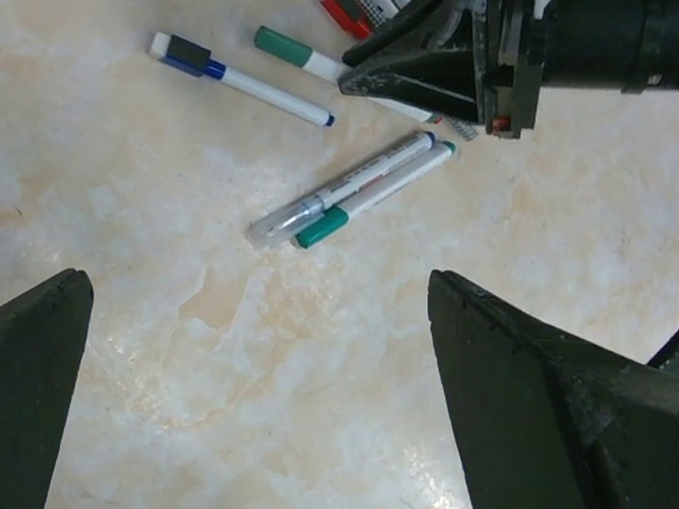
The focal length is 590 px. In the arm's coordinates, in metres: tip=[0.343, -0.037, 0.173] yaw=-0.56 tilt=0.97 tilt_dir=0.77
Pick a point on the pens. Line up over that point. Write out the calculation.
Pens: at (353, 176)
Where the gripper would land: (149, 264)
Offset right in the picture ≈ 0.118 m
Offset up in the picture ≈ 0.051 m
Picture right, in the arm's axes = (cos(yaw), sin(yaw)) = (cos(-0.56), sin(-0.56)) = (0.847, -0.531)
Picture up, in the arm's axes = (-sin(yaw), cos(yaw)) = (0.531, 0.847)
Move = offset right · picture right + offset up · picture up = 0.118 · (0.847, -0.531) + 0.051 · (0.531, 0.847) = (0.127, -0.019) m
Goal = tip + move = (0.343, -0.037) + (0.127, -0.019) = (0.470, -0.056) m
Distance to move = √(0.127² + (-0.019)²) = 0.128 m
Already lined up (within 0.02 m)? 0.128 ≥ 0.02, so no
